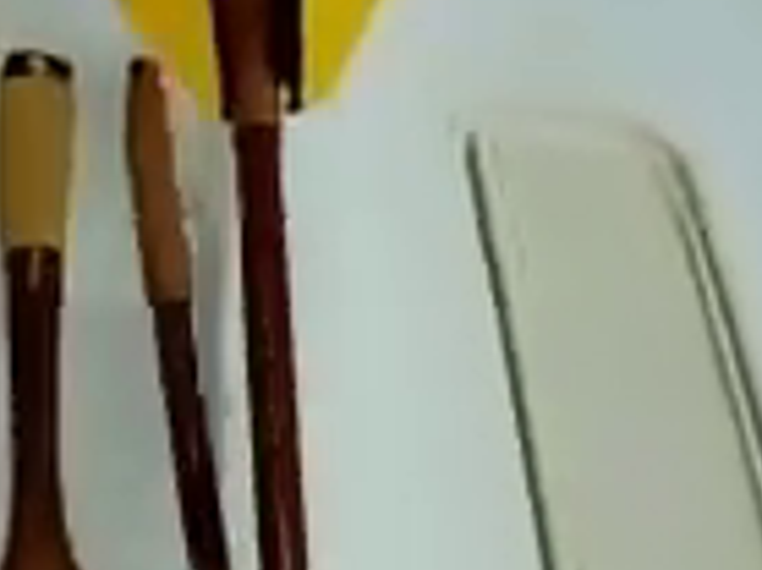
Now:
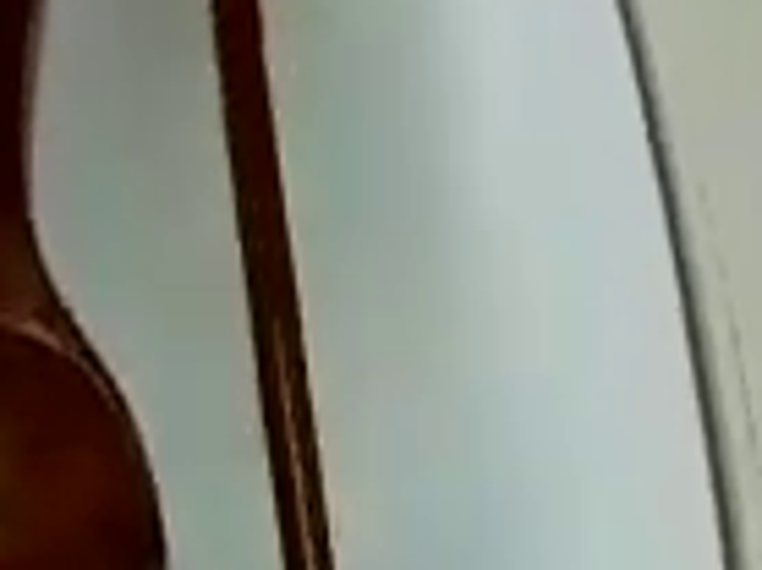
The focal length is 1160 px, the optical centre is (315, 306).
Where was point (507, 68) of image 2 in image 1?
[424, 435]
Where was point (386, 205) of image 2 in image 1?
[335, 546]
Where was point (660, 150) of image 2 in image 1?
[536, 502]
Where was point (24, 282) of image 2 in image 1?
out of view
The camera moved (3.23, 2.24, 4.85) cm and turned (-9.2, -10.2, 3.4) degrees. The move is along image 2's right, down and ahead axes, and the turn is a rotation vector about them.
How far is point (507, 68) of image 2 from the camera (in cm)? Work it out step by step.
In image 1: (424, 435)
Lens distortion: small
Without the rotation = (424, 435) rotated by (9.2, 10.2, -3.4) degrees = (640, 236)
Disparity in y = 236 - 68 = 168 px
Pixels from centre = 236 - 306 = -70 px
Depth = (focal length * move down - pixels from centre * move ahead) / disparity = (1160 * 2.24 - (-70) * 4.85) / 168 = (2598.4 - (-339.5)) / 168 = 2937.9 / 168 = 17.5 cm
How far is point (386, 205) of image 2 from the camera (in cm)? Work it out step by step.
In image 1: (335, 546)
Lens distortion: small
Without the rotation = (335, 546) rotated by (9.2, 10.2, -3.4) degrees = (551, 351)
Disparity in x = 551 - 386 = 165 px
Pixels from centre = 551 - 315 = 236 px
Depth = (focal length * move right - pixels from centre * move ahead) / disparity = (1160 * 3.23 - 236 * 4.85) / 165 = (3746.8 - 1144.6) / 165 = 2602.2 / 165 = 15.8 cm
